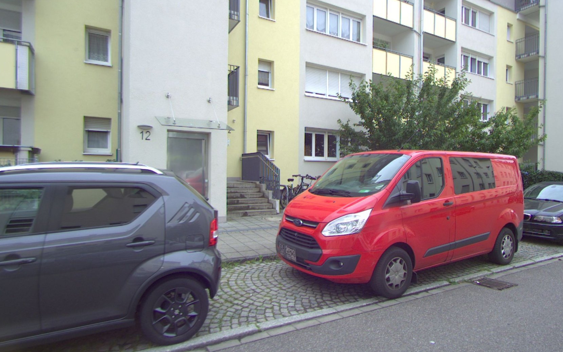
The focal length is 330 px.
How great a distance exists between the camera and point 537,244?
7.19 meters

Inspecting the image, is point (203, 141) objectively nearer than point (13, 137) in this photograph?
Yes

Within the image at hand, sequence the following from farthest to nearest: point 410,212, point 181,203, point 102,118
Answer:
point 102,118 > point 410,212 > point 181,203

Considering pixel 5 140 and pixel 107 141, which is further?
pixel 107 141

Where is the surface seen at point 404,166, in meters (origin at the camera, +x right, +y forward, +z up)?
(1.73, 4.64, 0.14)

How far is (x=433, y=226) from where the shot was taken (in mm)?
4728

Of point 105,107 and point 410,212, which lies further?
point 105,107

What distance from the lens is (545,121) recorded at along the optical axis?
20714 millimetres

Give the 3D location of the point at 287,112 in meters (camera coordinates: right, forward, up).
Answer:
(0.25, 14.20, 2.62)

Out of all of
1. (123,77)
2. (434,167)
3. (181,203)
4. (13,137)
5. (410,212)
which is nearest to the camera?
(181,203)

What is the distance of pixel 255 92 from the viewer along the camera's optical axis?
13505mm

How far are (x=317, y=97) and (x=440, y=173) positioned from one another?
34.5ft

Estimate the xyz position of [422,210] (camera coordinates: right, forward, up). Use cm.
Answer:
(198, 463, -46)

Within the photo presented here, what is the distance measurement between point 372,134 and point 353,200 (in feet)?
30.7

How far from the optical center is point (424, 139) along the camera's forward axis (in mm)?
11429

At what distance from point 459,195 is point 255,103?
971cm

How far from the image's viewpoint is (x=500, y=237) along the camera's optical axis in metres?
5.71

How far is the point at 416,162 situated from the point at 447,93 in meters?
8.10

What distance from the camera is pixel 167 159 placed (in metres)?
8.38

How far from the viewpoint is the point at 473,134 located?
1613cm

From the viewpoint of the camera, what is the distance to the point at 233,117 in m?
13.0

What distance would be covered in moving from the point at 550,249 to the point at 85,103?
12922mm

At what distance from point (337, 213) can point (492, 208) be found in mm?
3218
